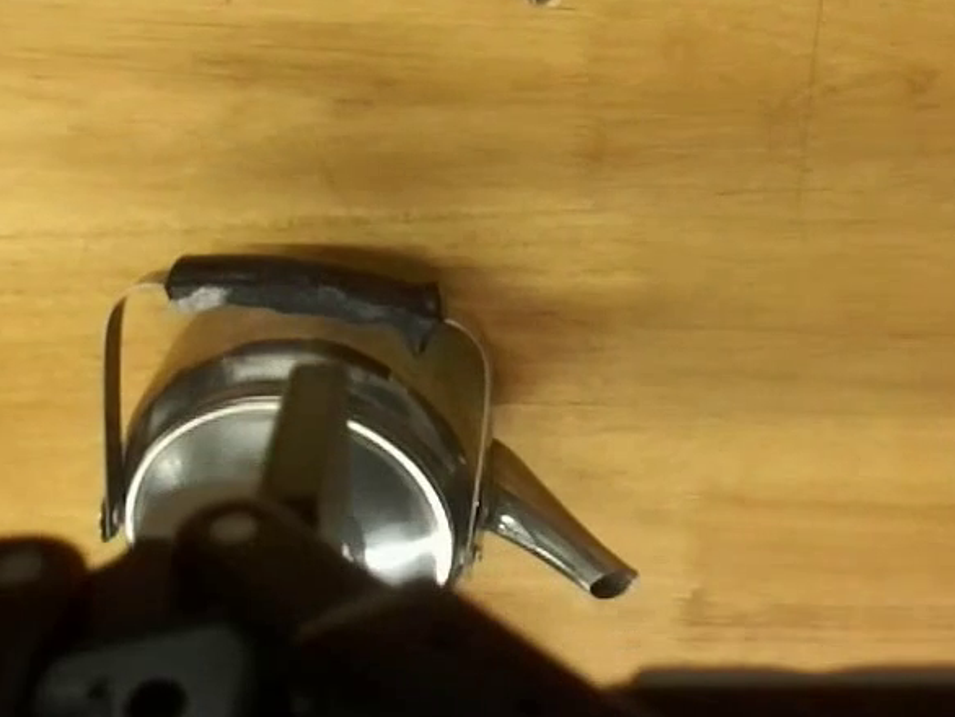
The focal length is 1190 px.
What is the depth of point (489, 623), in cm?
9.2
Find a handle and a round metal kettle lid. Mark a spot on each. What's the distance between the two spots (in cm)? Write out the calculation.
Handle: at (243, 279), depth ≈ 32.3 cm
Round metal kettle lid: at (201, 461), depth ≈ 32.7 cm
Offset in the image plane ≈ 5.2 cm
Depth offset = 32.7 - 32.3 = 0.4 cm
Straight-line distance = sqrt(offset in the image plane^2 + depth offset^2) = sqrt(5.2^2 + 0.4^2) = 5.2 cm
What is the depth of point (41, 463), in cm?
43.6
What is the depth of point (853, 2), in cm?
34.2
